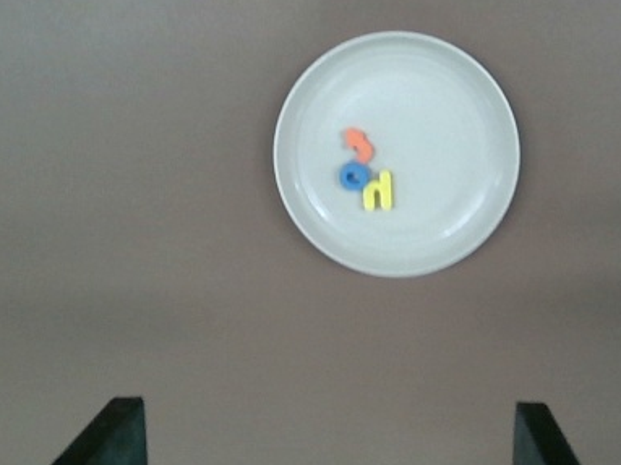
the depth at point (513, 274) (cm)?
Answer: Point (513, 274) sits about 53.3 cm away.
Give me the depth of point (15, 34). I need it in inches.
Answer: Around 21.5 in.
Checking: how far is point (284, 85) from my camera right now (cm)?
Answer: Estimated at 52.2 cm.
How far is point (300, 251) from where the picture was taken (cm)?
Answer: Depth: 55.8 cm.
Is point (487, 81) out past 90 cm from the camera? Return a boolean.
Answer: False
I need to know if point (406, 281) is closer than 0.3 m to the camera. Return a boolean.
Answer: False
